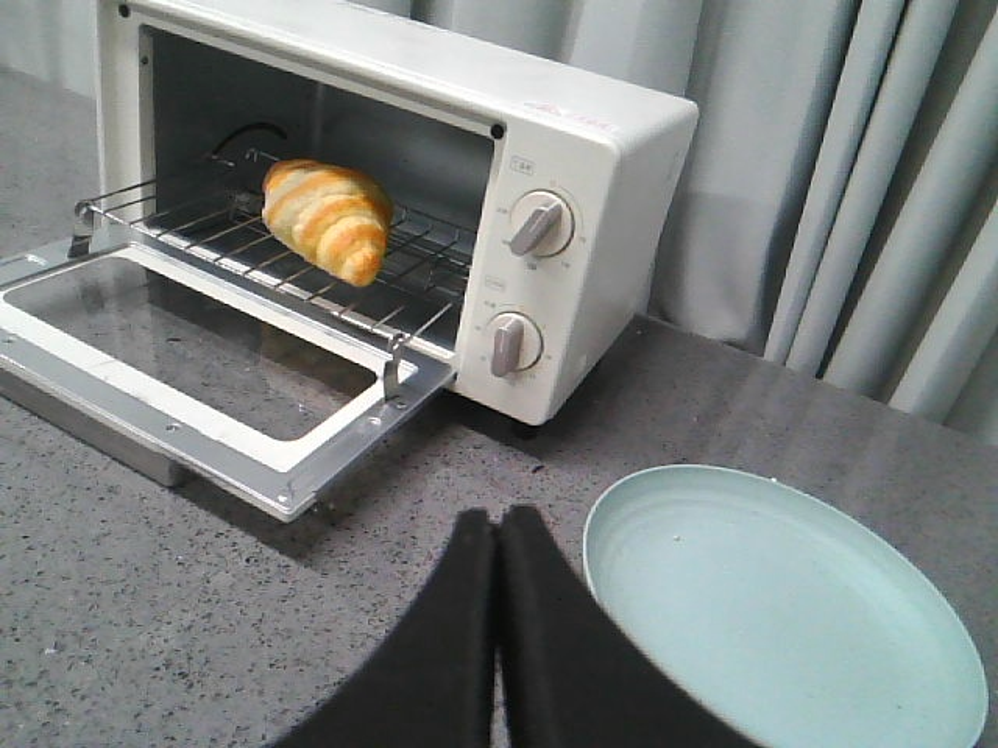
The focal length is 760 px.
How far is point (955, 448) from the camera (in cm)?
61.4
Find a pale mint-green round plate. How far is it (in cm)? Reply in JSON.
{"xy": [782, 614], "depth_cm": 40.4}
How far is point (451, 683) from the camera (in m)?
0.069
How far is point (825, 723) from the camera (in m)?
0.349
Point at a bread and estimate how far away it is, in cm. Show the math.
Location: (328, 211)
Endpoints: (303, 256), (352, 170)
Span in pixels = √((352 − 303)² + (256 − 170)²) = 99 px
Actual span ≈ 6.7 cm
Depth = focal length × actual span / span in pixels = 760 × 6.7 / 99 = 51.4 cm
